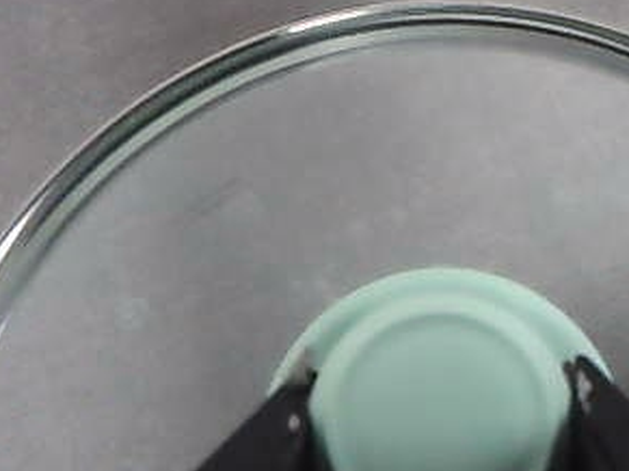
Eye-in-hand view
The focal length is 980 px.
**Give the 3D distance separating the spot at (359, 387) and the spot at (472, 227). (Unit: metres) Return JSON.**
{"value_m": 0.287}

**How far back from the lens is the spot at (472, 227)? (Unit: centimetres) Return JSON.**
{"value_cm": 38.8}

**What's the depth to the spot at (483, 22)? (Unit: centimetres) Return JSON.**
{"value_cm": 17.2}

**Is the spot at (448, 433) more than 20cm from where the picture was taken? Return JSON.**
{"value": false}

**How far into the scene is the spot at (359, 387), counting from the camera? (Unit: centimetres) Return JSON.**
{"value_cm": 10.8}

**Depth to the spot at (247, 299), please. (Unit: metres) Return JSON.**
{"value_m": 0.367}

